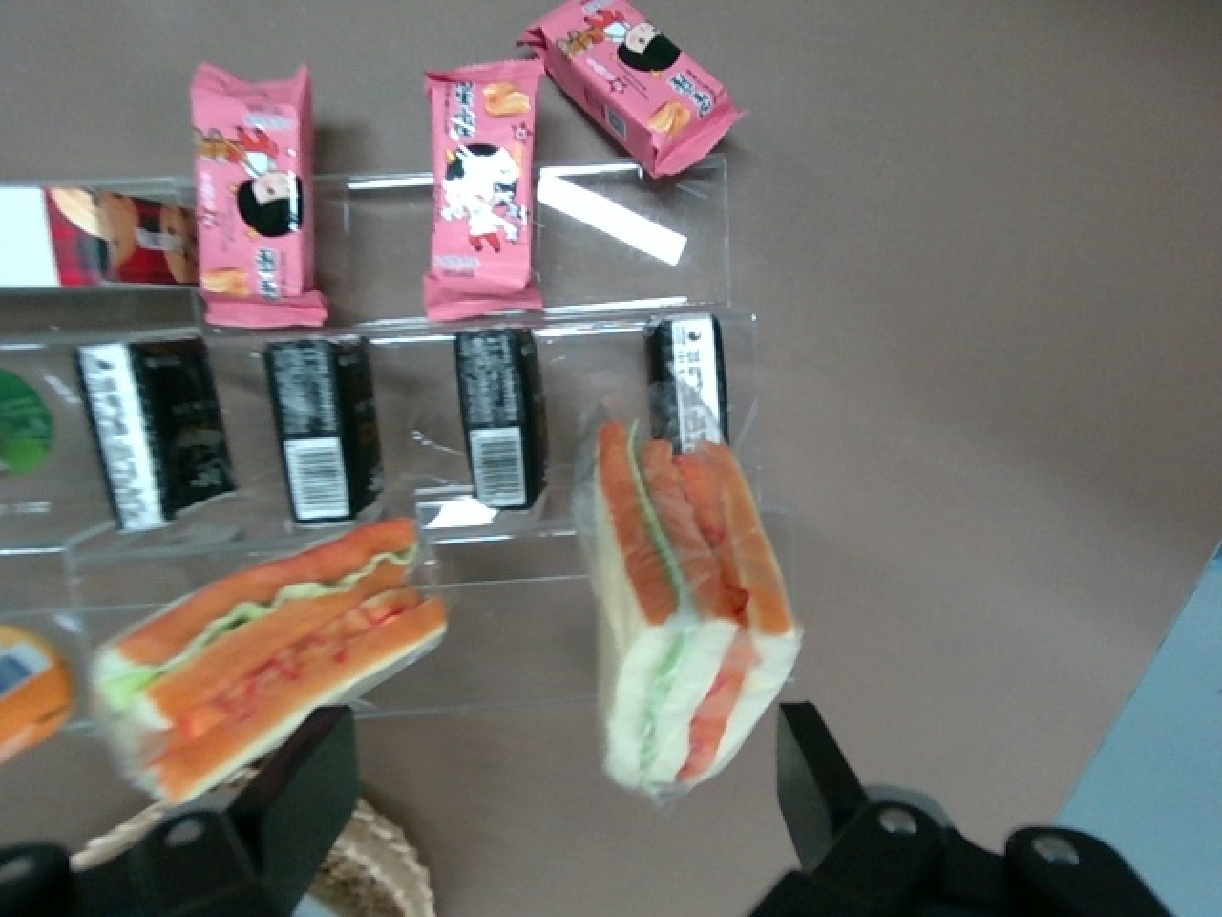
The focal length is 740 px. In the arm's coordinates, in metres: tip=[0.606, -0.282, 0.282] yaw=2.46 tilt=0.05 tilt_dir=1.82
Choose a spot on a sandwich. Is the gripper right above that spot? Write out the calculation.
Sandwich: pixel (210, 682)
Where the gripper would land: (579, 577)
Error right in the image ~ -0.099 m
Error up in the image ~ -0.012 m
Image right, in the arm's axes = (cos(yaw), sin(yaw)) = (cos(2.46), sin(2.46)) = (-0.777, 0.630)
Image up, in the arm's axes = (-sin(yaw), cos(yaw)) = (-0.630, -0.777)
Move = error right * image right + error up * image up = -0.099 * (-0.777, 0.630) + (-0.012) * (-0.630, -0.777) = (0.084, -0.053) m
New position = tip + move = (0.606, -0.282) + (0.084, -0.053) = (0.690, -0.335) m
Length of the move = sqrt(0.084**2 + (-0.053)**2) = 0.099 m
Lined up (within 0.02 m)? 0.099 >= 0.02, so no
